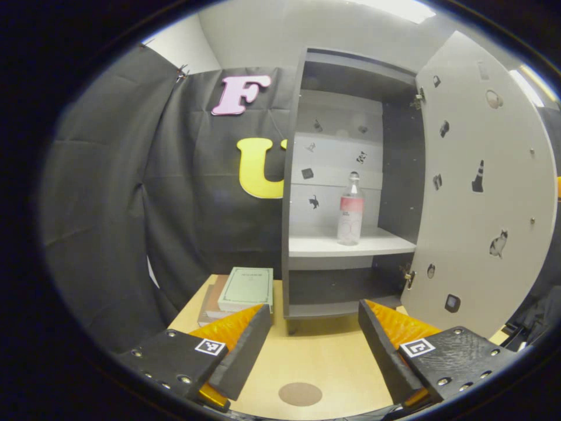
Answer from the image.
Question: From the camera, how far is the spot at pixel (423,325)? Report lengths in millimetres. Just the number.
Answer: 71

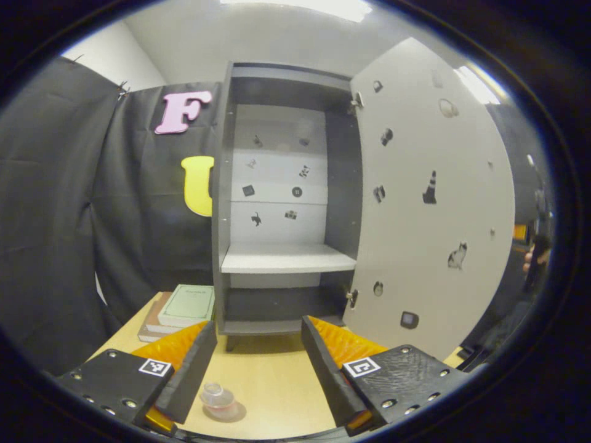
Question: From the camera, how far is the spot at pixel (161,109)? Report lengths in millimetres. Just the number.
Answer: 734

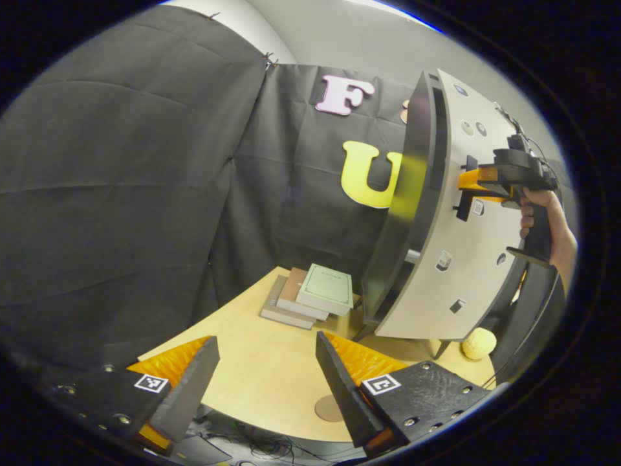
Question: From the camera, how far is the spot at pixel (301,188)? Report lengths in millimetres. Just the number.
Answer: 944

